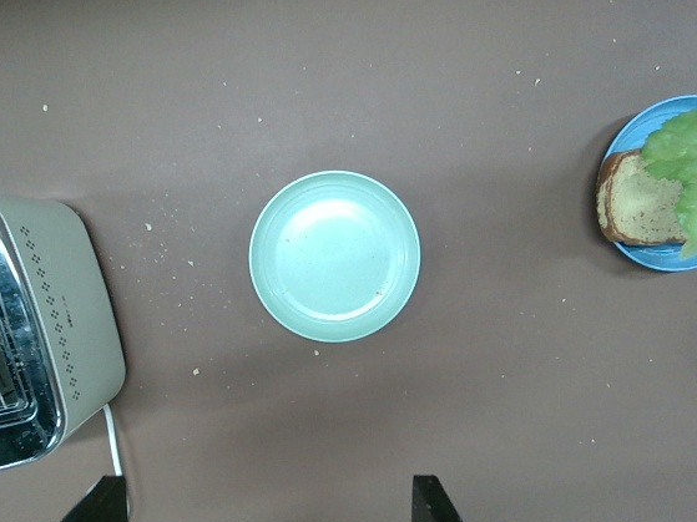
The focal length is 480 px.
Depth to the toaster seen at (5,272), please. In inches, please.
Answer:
Approx. 15.8 in.
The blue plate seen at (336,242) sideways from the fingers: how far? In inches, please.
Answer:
2.0 in right.
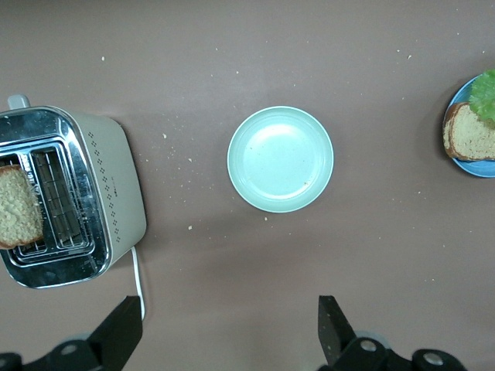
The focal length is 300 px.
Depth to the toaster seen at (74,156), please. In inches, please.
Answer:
Approx. 15.5 in.
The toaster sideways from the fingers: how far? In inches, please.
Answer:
8.8 in left.
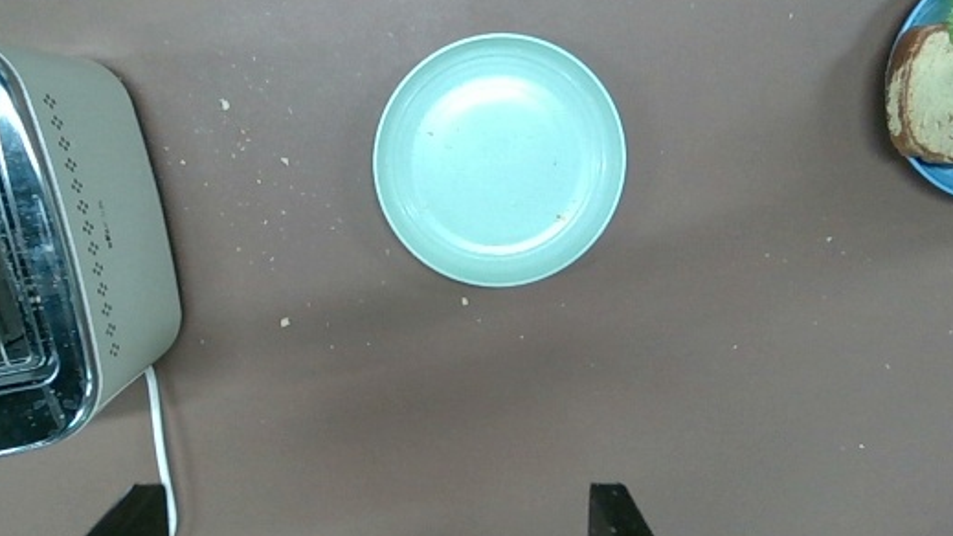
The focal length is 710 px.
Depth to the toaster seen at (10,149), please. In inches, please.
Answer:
Approx. 15.5 in.
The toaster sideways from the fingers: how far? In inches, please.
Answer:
8.8 in left.
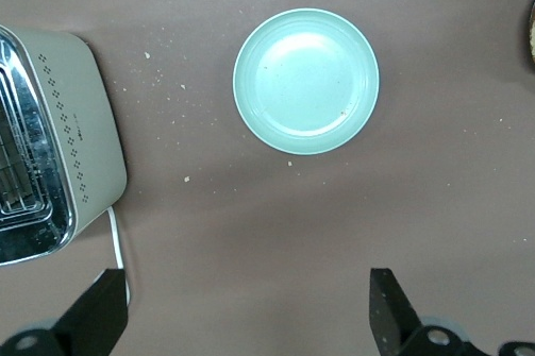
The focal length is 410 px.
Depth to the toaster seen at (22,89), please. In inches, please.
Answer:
Approx. 15.8 in.
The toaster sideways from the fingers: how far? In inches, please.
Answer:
9.4 in left.
